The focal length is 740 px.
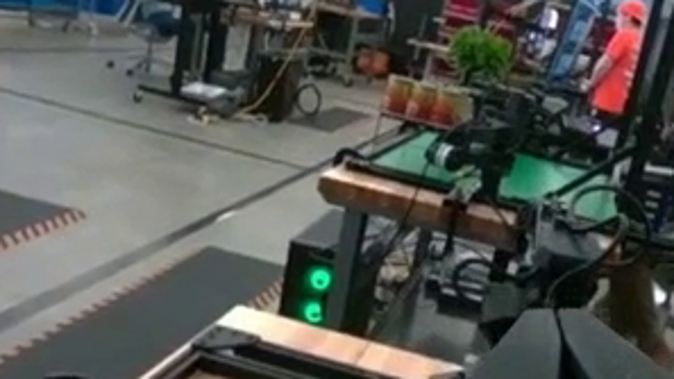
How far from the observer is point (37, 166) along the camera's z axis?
14.714ft

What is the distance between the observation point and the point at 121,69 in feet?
23.40

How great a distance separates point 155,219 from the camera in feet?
13.05

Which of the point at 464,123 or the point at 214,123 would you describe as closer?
the point at 464,123

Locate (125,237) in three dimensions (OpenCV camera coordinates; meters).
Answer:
(-0.950, 0.228, 3.695)

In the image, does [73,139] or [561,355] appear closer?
[561,355]

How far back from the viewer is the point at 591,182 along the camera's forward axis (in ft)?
7.42

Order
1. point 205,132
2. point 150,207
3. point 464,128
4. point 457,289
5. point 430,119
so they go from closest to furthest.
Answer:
point 464,128 < point 430,119 < point 457,289 < point 150,207 < point 205,132

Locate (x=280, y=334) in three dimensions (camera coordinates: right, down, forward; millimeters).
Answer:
(-68, 188, 980)

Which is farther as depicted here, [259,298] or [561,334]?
[259,298]

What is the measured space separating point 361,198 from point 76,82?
16.589ft

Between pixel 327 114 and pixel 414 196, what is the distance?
16.580 feet

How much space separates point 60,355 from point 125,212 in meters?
1.47

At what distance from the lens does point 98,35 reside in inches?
278.34

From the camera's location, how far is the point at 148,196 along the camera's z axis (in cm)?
431.1

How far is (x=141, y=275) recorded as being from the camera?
3.30 m

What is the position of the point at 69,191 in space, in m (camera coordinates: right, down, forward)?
(-1.340, 0.019, 4.160)

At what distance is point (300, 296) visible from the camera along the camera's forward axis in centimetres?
243.4

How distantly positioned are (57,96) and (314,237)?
4.07m

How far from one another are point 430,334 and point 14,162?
9.035 ft

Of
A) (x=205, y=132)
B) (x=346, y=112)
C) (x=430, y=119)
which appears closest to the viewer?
(x=430, y=119)

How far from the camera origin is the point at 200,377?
881mm

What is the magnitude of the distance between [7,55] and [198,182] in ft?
10.20
